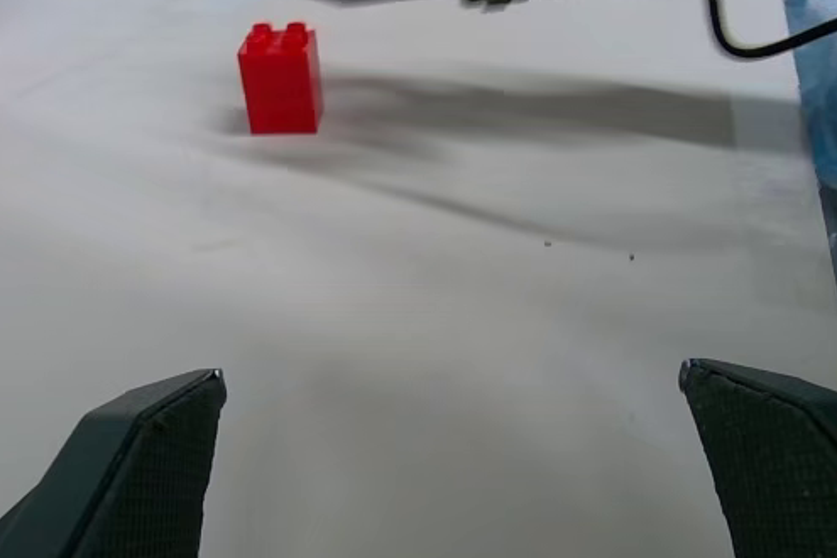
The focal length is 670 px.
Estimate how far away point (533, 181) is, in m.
0.262
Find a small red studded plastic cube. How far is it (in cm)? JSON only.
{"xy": [278, 61], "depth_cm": 27.2}
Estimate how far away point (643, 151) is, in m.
0.282
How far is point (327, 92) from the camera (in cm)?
33.0
